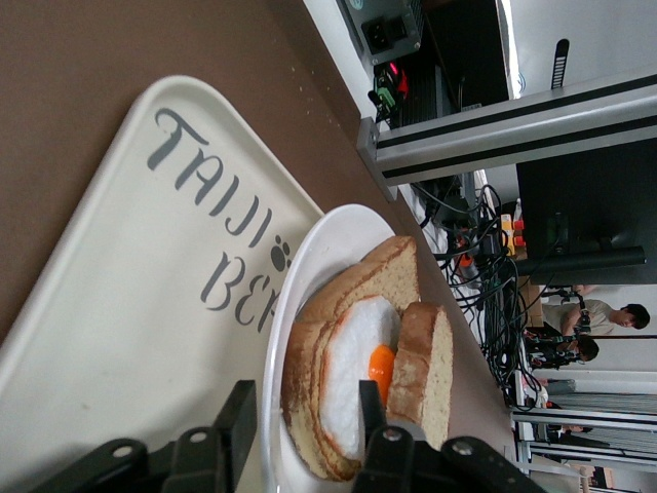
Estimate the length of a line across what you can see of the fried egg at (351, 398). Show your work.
Real size ~ 8.4 cm
Edges: (342, 454), (370, 297)
Size in pixels = sqrt((370 - 342)**2 + (454 - 297)**2) = 159 px
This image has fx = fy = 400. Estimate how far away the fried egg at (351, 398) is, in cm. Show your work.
Distance from the camera = focal length * real size / size in pixels = 400 * 8.4 / 159 = 21.1 cm
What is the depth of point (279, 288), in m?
0.219
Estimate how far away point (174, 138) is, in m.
0.164
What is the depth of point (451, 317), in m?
0.614
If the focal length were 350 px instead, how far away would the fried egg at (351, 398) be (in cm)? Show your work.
Distance from the camera = focal length * real size / size in pixels = 350 * 8.4 / 159 = 18.5 cm
